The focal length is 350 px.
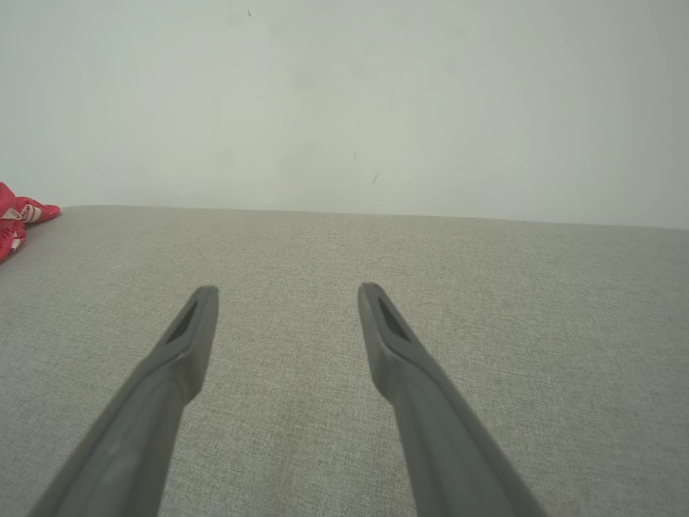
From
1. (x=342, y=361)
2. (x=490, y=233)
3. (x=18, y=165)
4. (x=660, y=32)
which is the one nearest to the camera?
(x=342, y=361)

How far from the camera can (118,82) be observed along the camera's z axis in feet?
1.989

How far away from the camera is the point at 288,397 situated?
205 millimetres

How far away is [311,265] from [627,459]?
0.248 m

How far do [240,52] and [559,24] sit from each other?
0.436 m

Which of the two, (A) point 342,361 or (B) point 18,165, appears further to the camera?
(B) point 18,165

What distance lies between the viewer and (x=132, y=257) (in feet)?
1.171

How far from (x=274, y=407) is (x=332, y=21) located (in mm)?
527

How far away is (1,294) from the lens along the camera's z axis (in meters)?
0.308

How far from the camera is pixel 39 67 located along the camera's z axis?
2.022 ft

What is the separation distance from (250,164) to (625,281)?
55.1 cm

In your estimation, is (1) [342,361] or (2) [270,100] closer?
(1) [342,361]

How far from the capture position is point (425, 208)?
616 millimetres

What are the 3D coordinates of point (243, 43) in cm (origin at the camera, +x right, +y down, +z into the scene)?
(-15.5, -33.1, 54.7)

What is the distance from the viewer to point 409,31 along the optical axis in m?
0.507

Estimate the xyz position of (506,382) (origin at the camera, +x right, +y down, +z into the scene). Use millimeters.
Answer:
(96, 74, 215)

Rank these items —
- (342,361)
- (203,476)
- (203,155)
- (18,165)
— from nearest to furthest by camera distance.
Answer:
(203,476)
(342,361)
(203,155)
(18,165)

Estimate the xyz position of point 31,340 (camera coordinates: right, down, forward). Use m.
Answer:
(-0.254, 0.066, 0.250)

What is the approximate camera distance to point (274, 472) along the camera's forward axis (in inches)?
6.68

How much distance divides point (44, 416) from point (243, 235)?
0.818ft

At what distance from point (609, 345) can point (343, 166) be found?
45.9 centimetres

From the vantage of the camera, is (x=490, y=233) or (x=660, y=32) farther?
(x=660, y=32)

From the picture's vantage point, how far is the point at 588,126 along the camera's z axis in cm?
52.0
